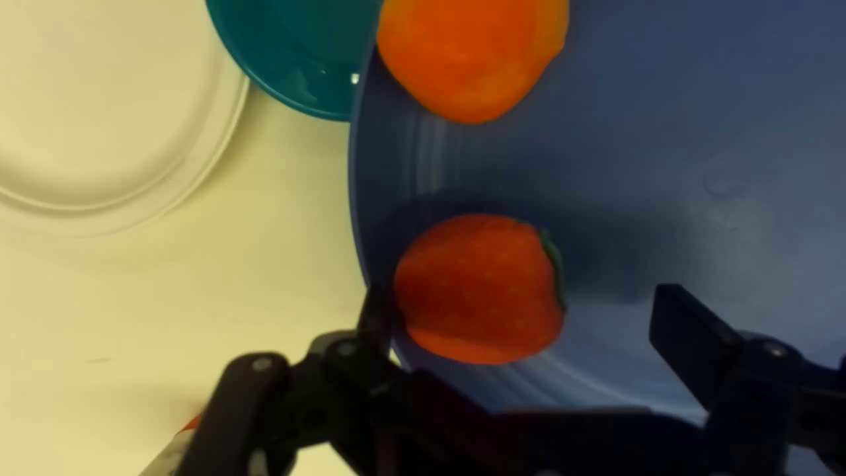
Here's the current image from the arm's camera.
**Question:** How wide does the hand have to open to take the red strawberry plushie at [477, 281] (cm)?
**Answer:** 5.1 cm.

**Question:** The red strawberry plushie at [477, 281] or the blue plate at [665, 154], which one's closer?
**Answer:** The red strawberry plushie.

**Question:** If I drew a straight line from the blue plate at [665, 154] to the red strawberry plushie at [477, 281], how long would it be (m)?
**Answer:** 0.087 m.

